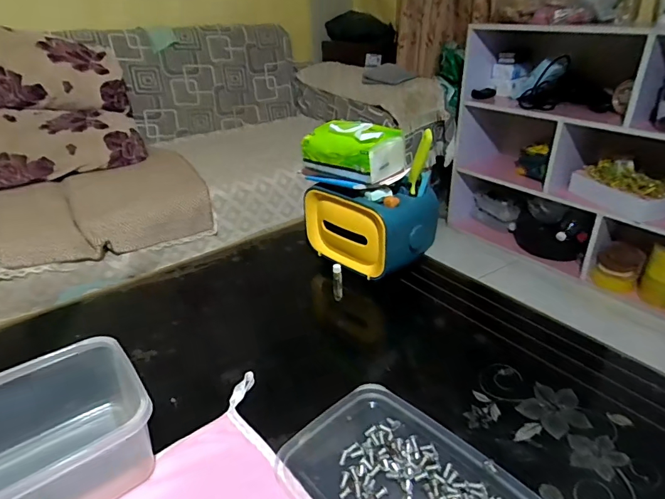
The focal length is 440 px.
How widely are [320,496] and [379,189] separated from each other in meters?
0.442

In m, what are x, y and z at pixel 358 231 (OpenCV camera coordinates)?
(0.042, -0.030, 0.711)

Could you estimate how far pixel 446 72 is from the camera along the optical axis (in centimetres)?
244.2

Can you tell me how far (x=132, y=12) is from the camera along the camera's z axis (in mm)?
2010

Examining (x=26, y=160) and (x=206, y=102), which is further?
(x=206, y=102)

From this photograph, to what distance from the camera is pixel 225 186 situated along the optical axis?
1.424m

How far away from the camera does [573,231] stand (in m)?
2.293

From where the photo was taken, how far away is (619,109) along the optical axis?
7.937ft

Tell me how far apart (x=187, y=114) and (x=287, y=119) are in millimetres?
500

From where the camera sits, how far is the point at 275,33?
7.244 feet

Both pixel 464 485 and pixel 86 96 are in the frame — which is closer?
pixel 464 485

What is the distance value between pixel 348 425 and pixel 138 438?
0.217m

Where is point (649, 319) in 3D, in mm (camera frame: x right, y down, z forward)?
(978, 216, 1361)

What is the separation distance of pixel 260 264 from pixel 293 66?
176.1 centimetres

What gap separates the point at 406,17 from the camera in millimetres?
2566

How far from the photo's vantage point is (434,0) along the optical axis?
2.420 meters

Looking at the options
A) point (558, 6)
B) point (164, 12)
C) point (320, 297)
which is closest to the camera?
point (320, 297)

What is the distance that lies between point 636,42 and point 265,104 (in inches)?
71.26

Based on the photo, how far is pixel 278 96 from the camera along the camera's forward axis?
7.397ft

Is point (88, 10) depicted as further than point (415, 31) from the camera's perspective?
No

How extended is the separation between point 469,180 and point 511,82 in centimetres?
53.8

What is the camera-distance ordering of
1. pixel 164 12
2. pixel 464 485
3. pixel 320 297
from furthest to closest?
1. pixel 164 12
2. pixel 320 297
3. pixel 464 485

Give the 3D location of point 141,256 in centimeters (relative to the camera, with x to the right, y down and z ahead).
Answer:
(-53.6, 1.8, 123.8)
